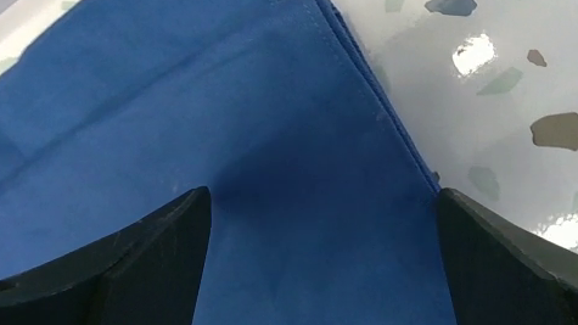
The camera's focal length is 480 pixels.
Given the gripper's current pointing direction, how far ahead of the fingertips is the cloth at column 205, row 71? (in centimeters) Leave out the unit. 4.1
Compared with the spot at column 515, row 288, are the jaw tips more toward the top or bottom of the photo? Top.
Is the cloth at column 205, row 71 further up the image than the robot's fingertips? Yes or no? Yes.
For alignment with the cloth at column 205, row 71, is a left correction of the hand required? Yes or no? Yes.
